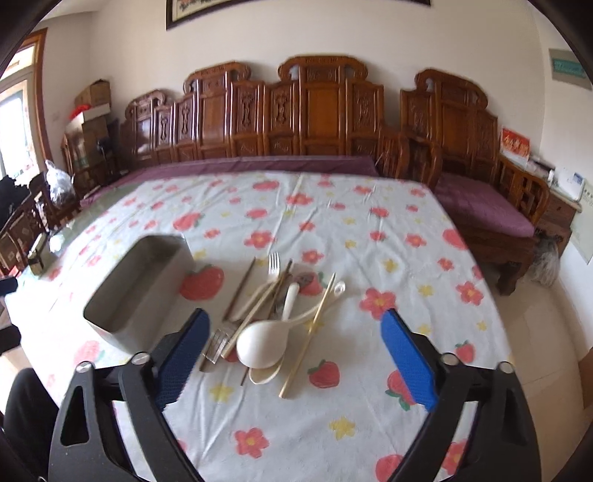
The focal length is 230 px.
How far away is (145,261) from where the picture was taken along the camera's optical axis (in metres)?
0.377

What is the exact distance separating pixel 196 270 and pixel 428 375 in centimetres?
37.2

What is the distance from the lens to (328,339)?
26.1 centimetres

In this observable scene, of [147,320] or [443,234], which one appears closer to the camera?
[147,320]

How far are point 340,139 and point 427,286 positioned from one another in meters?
1.094

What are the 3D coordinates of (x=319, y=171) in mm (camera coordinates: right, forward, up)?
(115, 1031, 373)

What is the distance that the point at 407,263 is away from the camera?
1.176 feet

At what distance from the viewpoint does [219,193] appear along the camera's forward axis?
61.5 cm

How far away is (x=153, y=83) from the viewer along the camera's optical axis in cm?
117.1

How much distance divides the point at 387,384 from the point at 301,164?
1.076 metres

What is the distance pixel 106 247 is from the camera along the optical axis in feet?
1.438

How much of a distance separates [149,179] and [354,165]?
1242mm

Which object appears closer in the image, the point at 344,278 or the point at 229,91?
the point at 344,278

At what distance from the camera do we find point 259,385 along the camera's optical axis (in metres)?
0.217

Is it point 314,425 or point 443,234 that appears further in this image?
point 443,234

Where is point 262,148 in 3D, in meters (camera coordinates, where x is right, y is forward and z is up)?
(-0.195, 1.277, 0.614)

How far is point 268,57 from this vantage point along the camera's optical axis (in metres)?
1.024

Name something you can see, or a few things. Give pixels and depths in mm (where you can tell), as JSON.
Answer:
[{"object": "large cream ladle spoon", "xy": [263, 343], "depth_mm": 224}, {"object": "wooden chair", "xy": [22, 230]}]
